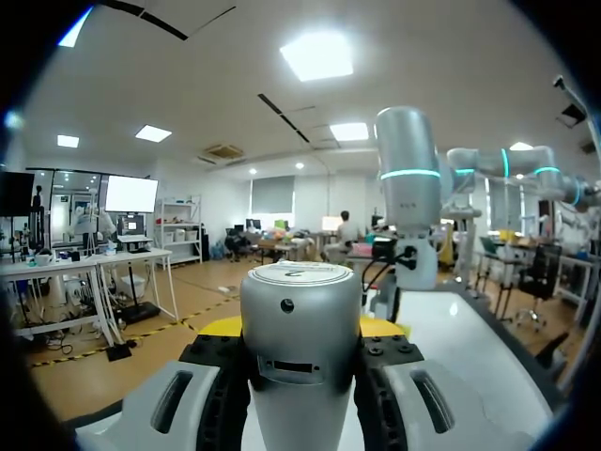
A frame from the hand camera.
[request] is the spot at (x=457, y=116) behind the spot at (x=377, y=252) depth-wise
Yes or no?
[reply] yes
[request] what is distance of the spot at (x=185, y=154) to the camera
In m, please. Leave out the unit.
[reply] 3.73
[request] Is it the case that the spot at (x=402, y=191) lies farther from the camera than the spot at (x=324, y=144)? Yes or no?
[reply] no
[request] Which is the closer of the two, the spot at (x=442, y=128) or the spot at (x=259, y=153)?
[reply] spot at (x=442, y=128)
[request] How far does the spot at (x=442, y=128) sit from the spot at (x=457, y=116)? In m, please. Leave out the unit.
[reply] 0.49
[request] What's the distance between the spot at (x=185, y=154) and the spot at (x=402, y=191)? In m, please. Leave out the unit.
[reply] 4.85
